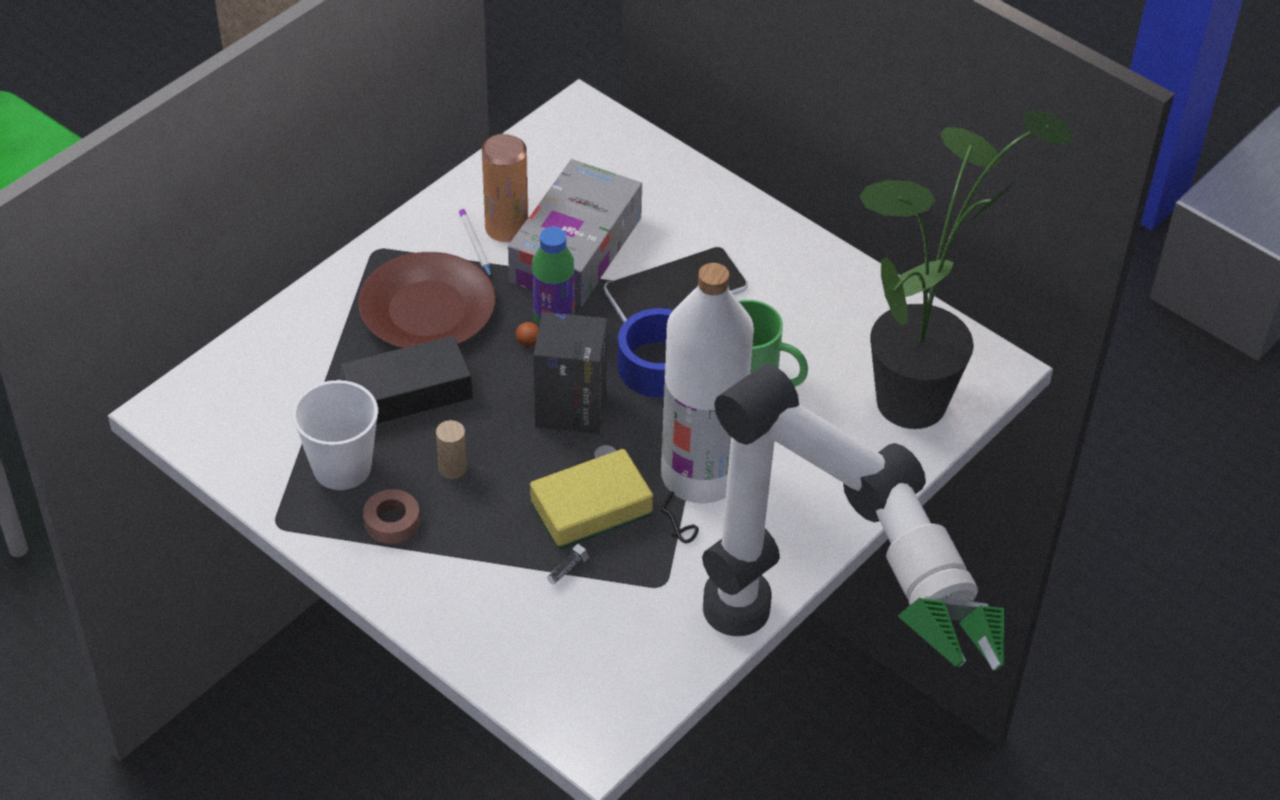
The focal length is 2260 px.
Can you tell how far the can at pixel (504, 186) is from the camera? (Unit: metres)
2.63
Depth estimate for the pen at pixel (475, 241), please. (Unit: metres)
2.69
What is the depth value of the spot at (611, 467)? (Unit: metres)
2.43
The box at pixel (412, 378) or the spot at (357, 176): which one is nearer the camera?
box at pixel (412, 378)
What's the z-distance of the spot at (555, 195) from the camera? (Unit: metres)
2.67
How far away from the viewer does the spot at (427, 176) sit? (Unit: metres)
3.09
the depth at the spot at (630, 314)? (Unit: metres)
2.62
